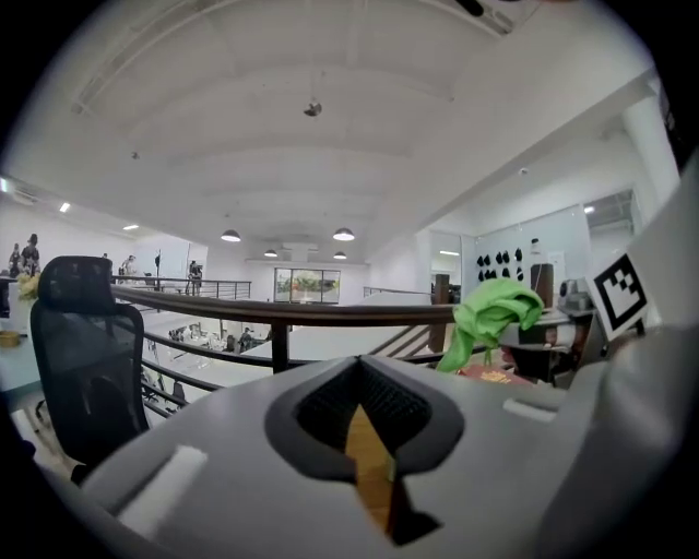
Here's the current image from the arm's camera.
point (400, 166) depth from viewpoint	3.0 metres.
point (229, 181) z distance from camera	3.0 metres.
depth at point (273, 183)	3.4 metres.
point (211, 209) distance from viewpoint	3.7 metres.
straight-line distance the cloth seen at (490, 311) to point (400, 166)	3.8 metres.
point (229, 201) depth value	3.7 metres.
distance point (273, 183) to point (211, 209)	2.3 metres.
